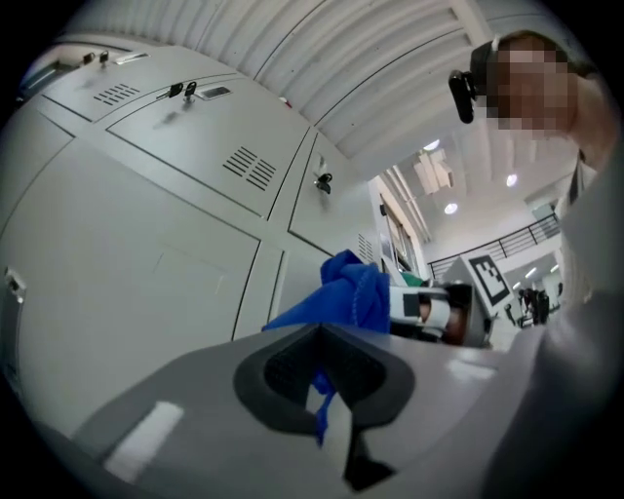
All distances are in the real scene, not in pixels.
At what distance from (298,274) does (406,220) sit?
560.0cm

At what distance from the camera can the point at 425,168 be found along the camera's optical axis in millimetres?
3410

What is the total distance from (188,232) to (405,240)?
562.2cm

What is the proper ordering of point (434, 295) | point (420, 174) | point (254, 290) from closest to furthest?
point (434, 295) < point (254, 290) < point (420, 174)

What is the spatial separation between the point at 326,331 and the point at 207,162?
0.22 m

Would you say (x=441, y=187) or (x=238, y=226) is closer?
(x=238, y=226)

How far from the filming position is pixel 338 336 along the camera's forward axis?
83 mm

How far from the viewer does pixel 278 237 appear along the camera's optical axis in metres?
0.18

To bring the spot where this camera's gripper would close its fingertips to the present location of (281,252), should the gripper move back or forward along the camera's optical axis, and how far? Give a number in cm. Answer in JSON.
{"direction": "forward", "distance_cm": 6.9}

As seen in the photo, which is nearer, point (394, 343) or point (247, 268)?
point (394, 343)

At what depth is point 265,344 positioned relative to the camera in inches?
2.78

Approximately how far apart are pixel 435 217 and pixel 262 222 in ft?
22.09

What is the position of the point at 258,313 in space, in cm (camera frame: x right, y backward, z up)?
(-5.6, -13.6, -6.4)

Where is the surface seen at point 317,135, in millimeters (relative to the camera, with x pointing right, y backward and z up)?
(8, -393, 358)

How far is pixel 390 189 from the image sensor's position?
3.87 meters

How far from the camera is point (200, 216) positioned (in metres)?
0.12

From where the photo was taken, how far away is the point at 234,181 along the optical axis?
16.2 centimetres

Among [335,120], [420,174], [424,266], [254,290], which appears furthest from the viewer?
[424,266]

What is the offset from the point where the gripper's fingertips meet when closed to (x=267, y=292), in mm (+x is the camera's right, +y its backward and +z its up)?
(-58, -41, 7)

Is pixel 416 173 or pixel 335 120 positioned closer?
pixel 335 120

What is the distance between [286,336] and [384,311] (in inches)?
2.71

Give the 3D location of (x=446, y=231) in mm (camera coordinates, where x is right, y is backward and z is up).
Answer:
(5267, -4725, 738)

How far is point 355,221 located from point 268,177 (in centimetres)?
22.8

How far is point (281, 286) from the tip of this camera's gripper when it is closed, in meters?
0.07

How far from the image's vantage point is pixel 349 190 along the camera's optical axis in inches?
15.58

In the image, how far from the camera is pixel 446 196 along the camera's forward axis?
3910mm

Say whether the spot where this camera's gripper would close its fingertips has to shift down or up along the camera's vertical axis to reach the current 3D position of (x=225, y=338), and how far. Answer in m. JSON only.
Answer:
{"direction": "down", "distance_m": 0.025}
